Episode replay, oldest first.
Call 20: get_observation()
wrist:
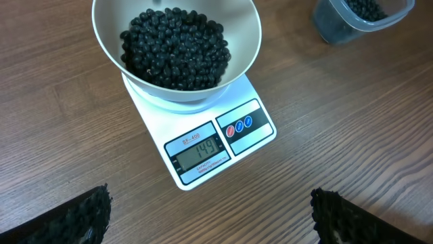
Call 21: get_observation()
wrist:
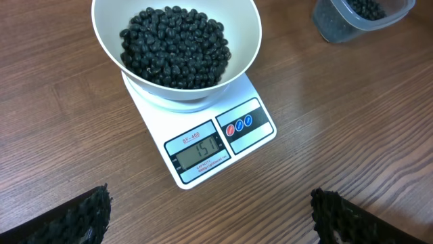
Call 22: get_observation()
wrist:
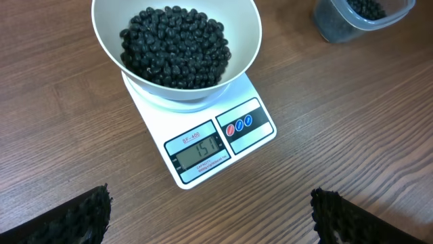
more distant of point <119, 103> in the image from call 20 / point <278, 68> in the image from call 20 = Point <278, 68> in the image from call 20.
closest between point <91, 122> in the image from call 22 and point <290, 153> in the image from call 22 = Point <91, 122> in the image from call 22.
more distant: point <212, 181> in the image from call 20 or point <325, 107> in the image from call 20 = Point <325, 107> in the image from call 20.
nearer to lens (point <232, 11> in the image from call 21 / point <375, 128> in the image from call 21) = Point <232, 11> in the image from call 21.
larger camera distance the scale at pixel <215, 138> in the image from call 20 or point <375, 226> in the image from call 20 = The scale at pixel <215, 138> in the image from call 20.
